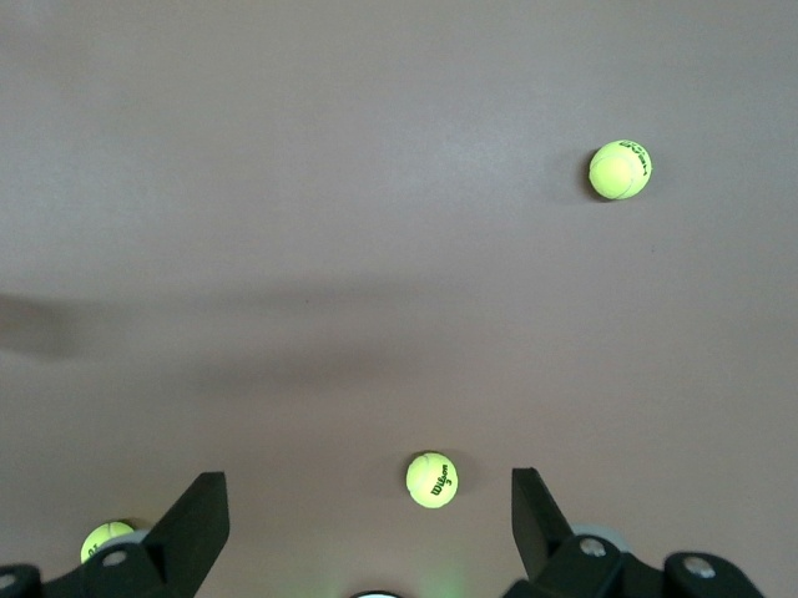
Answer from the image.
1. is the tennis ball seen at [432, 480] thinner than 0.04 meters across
no
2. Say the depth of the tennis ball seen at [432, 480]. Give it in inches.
24.4 inches
